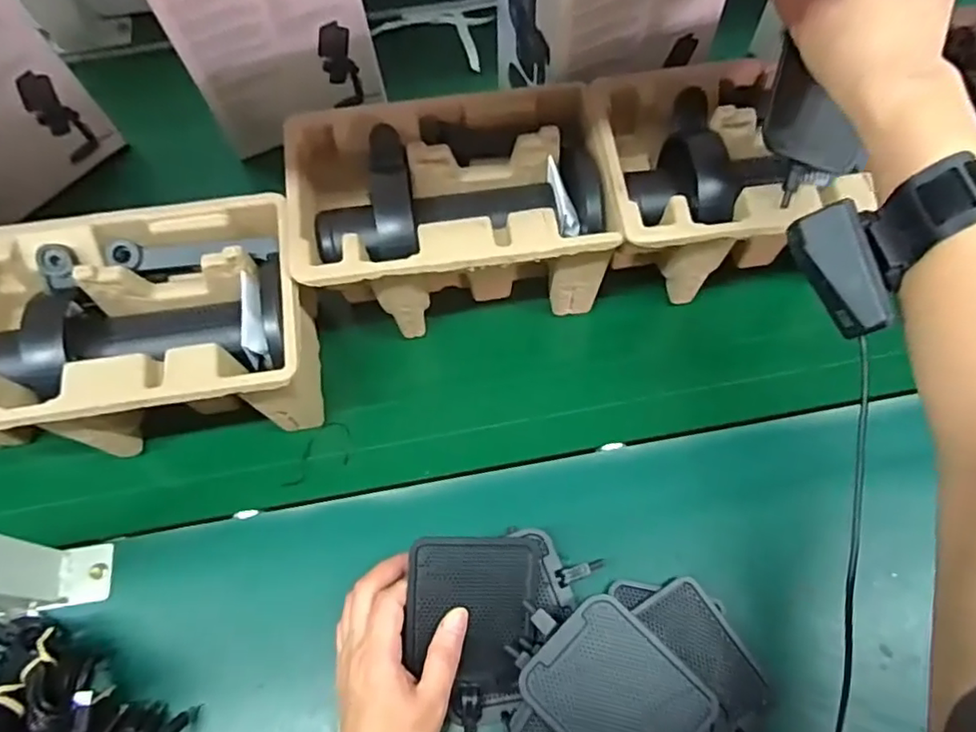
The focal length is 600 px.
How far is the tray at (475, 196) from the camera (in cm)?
46.3
